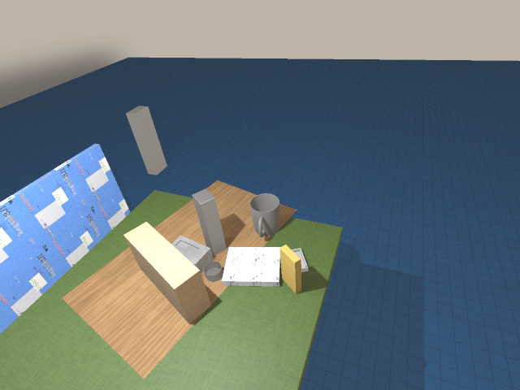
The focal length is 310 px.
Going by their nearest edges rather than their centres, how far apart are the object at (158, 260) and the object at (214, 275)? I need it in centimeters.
3.6 centimetres
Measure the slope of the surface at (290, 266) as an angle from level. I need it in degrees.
90 degrees
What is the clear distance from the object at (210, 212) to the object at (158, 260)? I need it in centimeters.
9.8 centimetres
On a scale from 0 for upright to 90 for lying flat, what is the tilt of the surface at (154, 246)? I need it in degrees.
90 degrees
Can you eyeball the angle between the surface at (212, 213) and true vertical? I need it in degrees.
0 degrees
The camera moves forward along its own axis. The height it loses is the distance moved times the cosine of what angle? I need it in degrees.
53 degrees
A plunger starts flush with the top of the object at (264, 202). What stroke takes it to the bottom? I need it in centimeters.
9.2 centimetres
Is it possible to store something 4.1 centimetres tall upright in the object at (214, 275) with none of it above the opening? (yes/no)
No
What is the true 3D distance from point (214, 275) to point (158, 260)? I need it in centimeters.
14.7 centimetres
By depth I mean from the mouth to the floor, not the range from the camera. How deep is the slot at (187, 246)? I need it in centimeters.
0.3 centimetres
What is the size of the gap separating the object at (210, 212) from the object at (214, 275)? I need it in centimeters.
4.2 centimetres
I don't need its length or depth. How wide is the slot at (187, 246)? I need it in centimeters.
2.1 centimetres
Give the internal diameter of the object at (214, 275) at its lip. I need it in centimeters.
4.4 centimetres
